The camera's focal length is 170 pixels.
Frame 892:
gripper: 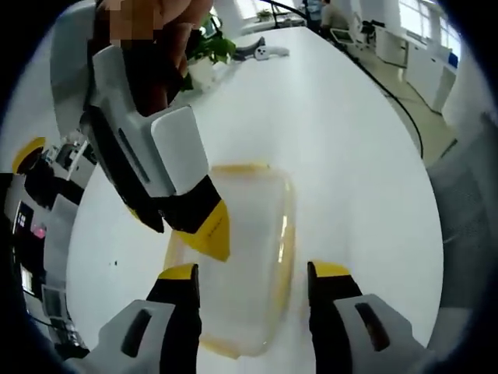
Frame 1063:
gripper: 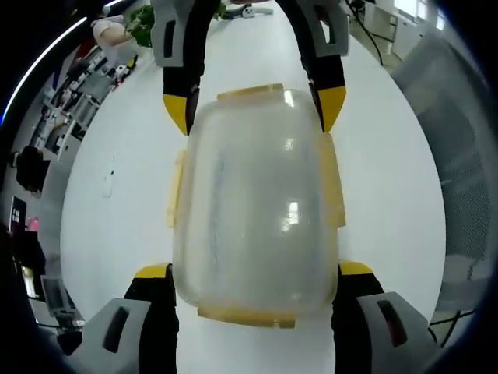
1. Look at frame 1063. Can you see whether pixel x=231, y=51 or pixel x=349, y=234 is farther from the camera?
Pixel x=231, y=51 lies farther out.
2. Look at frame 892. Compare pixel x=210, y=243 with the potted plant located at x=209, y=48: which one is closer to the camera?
It looks like pixel x=210, y=243 is nearer.
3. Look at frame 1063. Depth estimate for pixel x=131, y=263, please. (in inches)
7 inches or so.
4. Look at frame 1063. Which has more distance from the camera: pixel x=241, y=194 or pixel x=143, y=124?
Pixel x=143, y=124 is further away.
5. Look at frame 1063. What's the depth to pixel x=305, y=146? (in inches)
5 inches or so.
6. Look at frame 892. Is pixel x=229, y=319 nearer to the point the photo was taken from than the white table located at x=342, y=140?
yes
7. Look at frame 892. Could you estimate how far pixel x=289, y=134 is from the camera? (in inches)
10 inches or so.
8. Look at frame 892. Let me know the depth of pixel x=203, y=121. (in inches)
It's 14 inches away.
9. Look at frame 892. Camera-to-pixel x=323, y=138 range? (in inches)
I'd say 10 inches.
